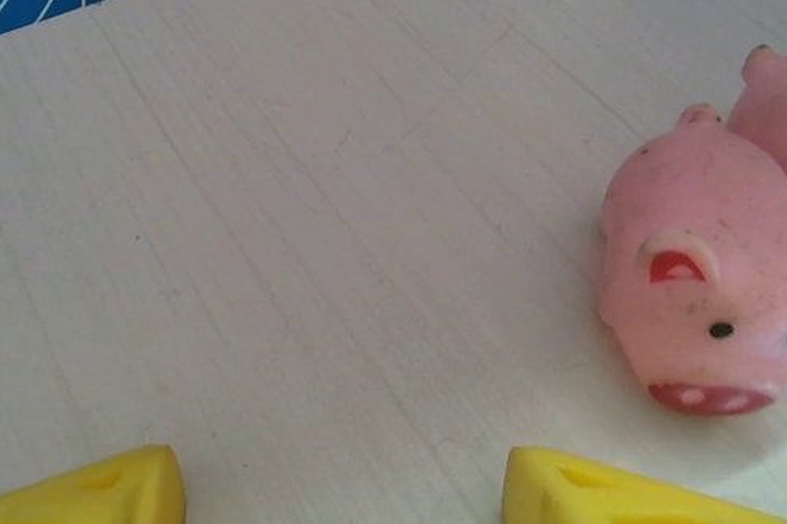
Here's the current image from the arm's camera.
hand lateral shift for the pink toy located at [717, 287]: right 53 mm
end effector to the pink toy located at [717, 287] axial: 8 mm
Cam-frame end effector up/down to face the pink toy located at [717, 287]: up
